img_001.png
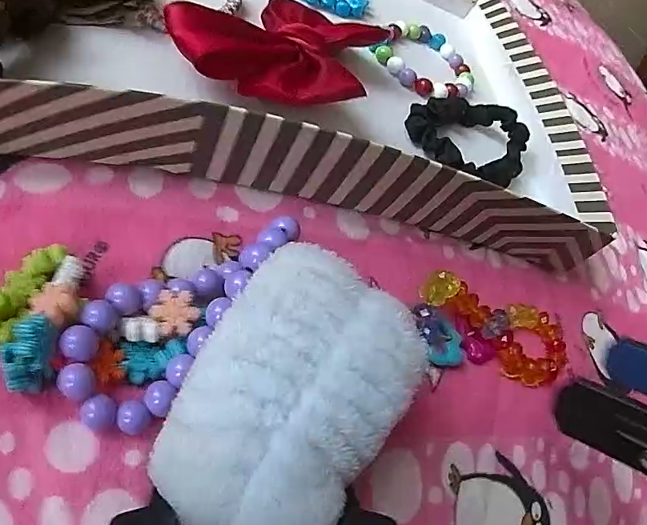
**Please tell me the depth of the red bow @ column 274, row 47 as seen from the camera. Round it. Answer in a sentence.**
That's 18 cm.

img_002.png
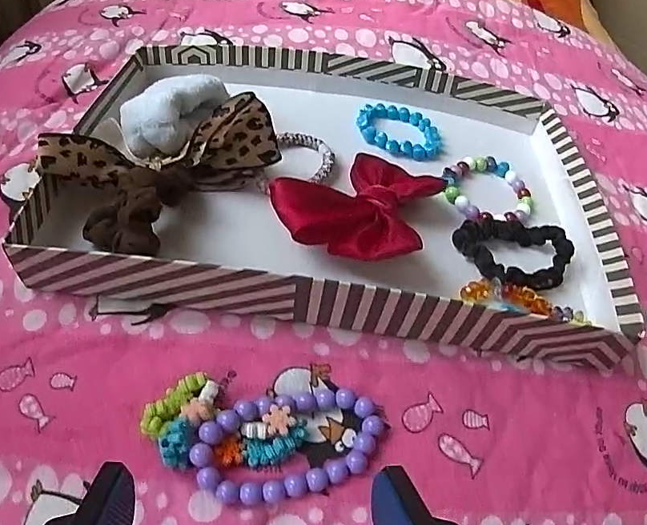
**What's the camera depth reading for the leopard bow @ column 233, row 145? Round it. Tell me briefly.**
Approximately 28 cm.

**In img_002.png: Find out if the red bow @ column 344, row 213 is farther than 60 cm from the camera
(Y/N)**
N

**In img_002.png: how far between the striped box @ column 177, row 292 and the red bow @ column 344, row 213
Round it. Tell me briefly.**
Approximately 10 cm.

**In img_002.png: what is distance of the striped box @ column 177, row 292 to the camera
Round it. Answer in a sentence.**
It's about 23 cm away.

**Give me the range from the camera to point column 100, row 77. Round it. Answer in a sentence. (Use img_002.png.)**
The depth is 39 cm.

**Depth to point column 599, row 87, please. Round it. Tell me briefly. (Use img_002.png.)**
Close to 47 cm.

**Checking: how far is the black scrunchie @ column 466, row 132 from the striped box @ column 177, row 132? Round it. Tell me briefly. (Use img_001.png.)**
Around 16 cm.

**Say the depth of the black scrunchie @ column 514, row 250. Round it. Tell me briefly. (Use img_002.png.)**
29 cm.

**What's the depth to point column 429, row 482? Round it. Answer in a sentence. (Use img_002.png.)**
I'd say 19 cm.

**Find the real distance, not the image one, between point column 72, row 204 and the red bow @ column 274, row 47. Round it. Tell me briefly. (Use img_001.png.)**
10 cm

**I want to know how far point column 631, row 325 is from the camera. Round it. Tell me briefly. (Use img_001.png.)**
Roughly 24 cm from the viewpoint.

